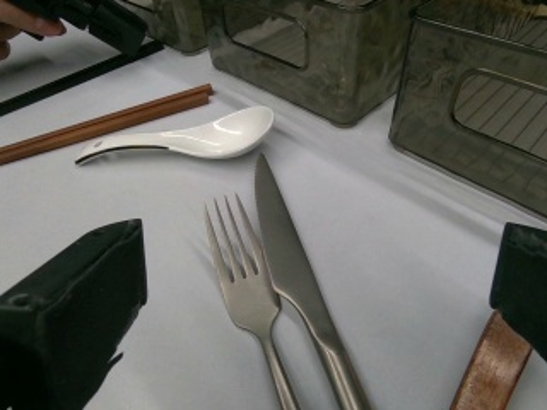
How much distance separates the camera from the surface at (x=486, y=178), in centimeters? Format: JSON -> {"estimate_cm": 19.4}
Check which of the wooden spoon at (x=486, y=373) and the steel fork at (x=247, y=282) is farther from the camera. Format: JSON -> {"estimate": "steel fork"}
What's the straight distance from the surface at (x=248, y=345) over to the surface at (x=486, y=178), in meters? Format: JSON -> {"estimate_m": 0.148}
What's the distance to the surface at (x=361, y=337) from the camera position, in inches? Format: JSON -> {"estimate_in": 6.0}
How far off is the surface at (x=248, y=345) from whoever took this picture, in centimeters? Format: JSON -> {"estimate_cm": 15.3}
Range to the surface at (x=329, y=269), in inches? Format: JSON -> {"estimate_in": 6.9}
